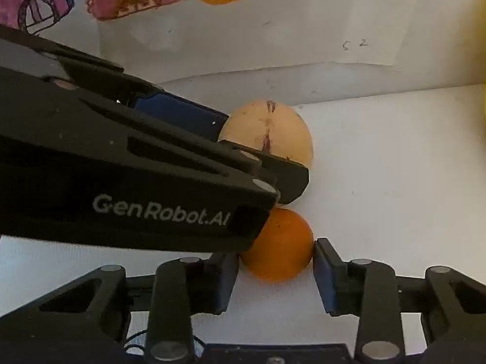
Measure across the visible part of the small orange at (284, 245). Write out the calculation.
Real size ≈ 3.3 cm
Edge pixels: (260, 280), (303, 218)
Size in the image = sqrt((303 - 260)^2 + (280 - 218)^2) = 75 px
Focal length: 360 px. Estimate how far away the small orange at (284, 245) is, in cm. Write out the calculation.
Distance = focal length * real size / size in the image = 360 * 3.3 / 75 = 15.8 cm
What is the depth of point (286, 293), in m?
0.158
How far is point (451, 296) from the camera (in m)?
0.072
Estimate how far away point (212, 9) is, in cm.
16.6
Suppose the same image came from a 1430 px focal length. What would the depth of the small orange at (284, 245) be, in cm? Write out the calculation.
Distance = focal length * real size / size in the image = 1430 * 3.3 / 75 = 62.9 cm
